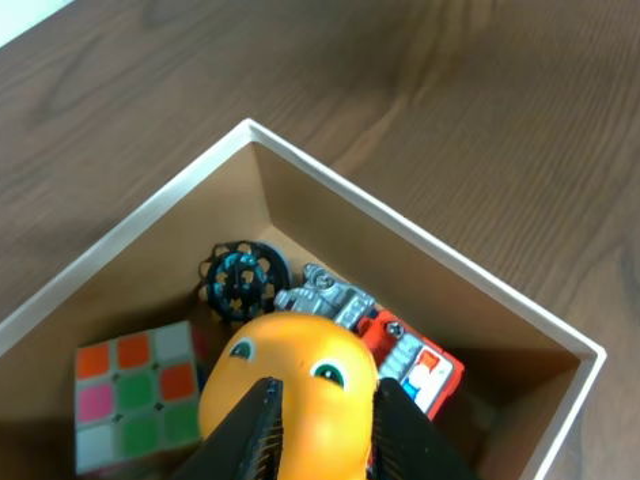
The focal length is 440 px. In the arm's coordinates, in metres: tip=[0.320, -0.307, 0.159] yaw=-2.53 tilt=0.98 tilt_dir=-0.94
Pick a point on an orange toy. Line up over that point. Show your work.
Orange toy: at (294, 347)
Where the gripper would land: (317, 418)
Offset right in the image ≈ -0.006 m
Offset up in the image ≈ 0.020 m
Image right, in the arm's axes = (cos(yaw), sin(yaw)) = (cos(-2.53), sin(-2.53)) = (-0.819, -0.574)
Image up, in the arm's axes = (-sin(yaw), cos(yaw)) = (0.574, -0.819)
Move = offset right · image right + offset up · image up = -0.006 · (-0.819, -0.574) + 0.020 · (0.574, -0.819) = (0.016, -0.013) m
New position = tip + move = (0.320, -0.307) + (0.016, -0.013) = (0.336, -0.320) m
Distance to move = √(0.016² + (-0.013)²) = 0.021 m
Lined up already (within 0.02 m)? 0.021 ≥ 0.02, so no
